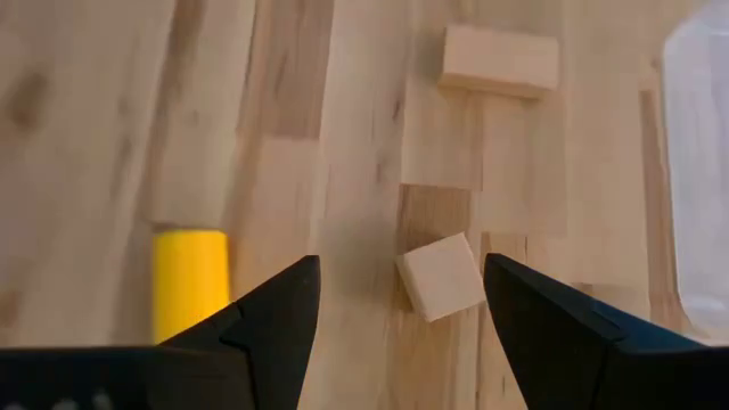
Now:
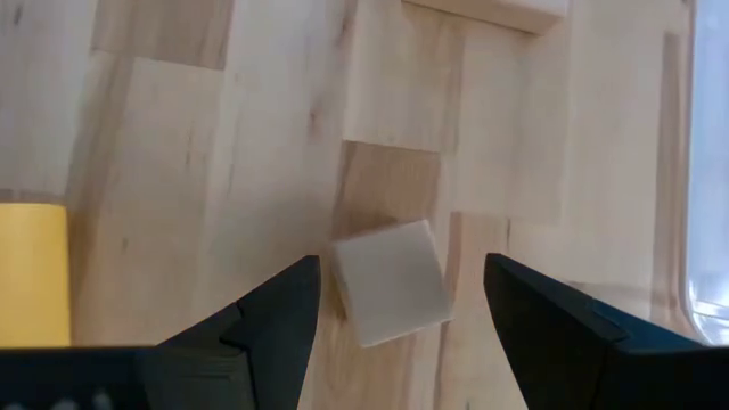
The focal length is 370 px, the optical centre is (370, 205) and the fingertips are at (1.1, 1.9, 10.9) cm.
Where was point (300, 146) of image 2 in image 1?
[371, 188]
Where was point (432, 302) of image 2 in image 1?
[471, 291]
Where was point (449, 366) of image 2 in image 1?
[487, 335]
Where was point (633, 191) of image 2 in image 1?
[626, 211]
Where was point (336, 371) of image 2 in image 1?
[402, 347]
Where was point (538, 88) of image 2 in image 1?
[541, 139]
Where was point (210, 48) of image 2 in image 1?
[310, 124]
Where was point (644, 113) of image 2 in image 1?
[628, 152]
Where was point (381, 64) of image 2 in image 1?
[424, 129]
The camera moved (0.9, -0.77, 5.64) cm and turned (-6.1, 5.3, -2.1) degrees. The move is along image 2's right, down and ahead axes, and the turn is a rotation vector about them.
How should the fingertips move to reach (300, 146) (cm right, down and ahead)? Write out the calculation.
Same point in image 1: (371, 188)
Lens distortion: small
Without the rotation = (371, 188) rotated by (6.1, -5.3, 2.1) degrees = (338, 147)
Parallax in x = 338 - 300 = 38 px
Pixels from centre = 338 - 370 = -32 px
Depth = (focal length * move right - pixels from centre * move ahead) / parallax = (370 * 0.9 - (-32) * 5.64) / 38 = (333 - (-180.48)) / 38 = 513.48 / 38 = 13.5 cm
Right of the camera = (x - centre x) * depth / focal length = (300 - 370) * 13.5 / 370 = -2.6 cm
Down from the camera = (y - centre y) * depth / focal length = (146 - 205) * 13.5 / 370 = -2.2 cm
From the fingertips = (right, down, depth) - fingertips = (-2.6, -2.2, 13.5) - (1.1, 1.9, 10.9) = (-3.7, -4.1, 2.6) cm
Between the fingers? no
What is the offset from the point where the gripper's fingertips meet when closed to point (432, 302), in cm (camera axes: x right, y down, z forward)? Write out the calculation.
Same point in image 1: (471, 291)
Lens distortion: small
Without the rotation = (471, 291) rotated by (6.1, -5.3, 2.1) degrees = (431, 252)
Parallax in y = 252 - 302 = -50 px
Pixels from centre = 252 - 205 = 47 px
Depth = (focal length * move down - pixels from centre * move ahead) / parallax = (370 * (-0.77) - 47 * 5.64) / (-50) = (-284.9 - 265.08) / (-50) = -549.98 / (-50) = 11.0 cm
Right of the camera = (x - centre x) * depth / focal length = (432 - 370) * 11.0 / 370 = 1.8 cm
Down from the camera = (y - centre y) * depth / focal length = (302 - 205) * 11.0 / 370 = 2.9 cm
From the fingertips = (right, down, depth) - fingertips = (1.8, 2.9, 11.0) - (1.1, 1.9, 10.9) = (0.7, 1.0, 0.1) cm
Between the fingers? yes
